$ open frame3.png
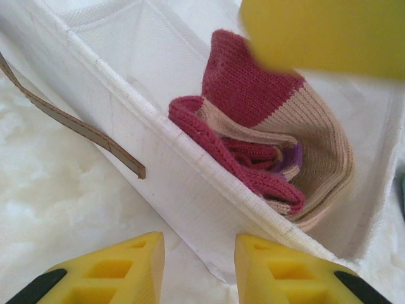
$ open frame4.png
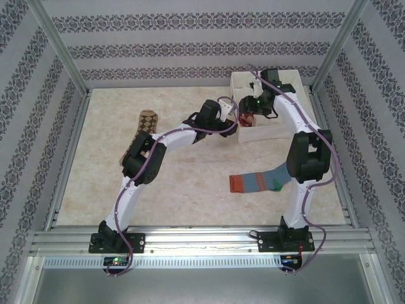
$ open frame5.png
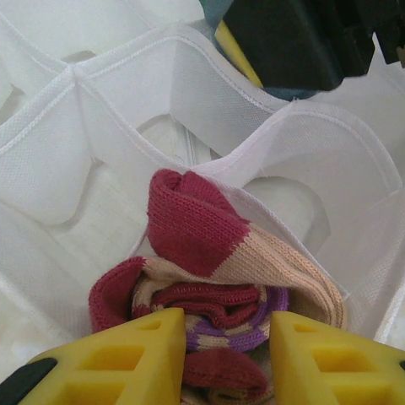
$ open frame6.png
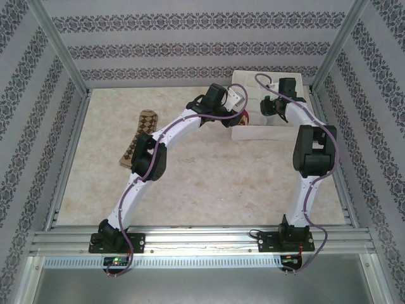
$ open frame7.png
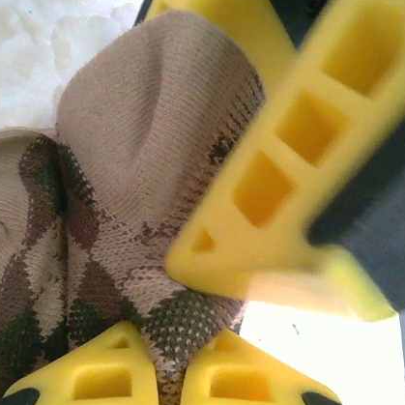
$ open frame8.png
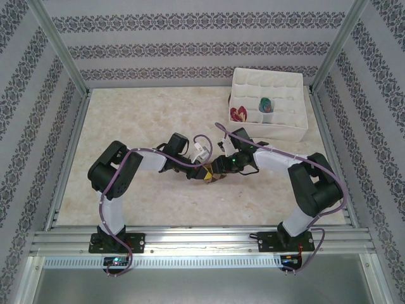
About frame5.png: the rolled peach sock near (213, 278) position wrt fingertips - Left by 0.4 cm; up by 1.2 cm; forward by 0.7 cm.
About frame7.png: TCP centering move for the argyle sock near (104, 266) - Left by 1.5 cm; up by 2.3 cm.
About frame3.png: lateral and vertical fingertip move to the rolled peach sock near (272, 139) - Right by 3.2 cm; up by 2.9 cm.
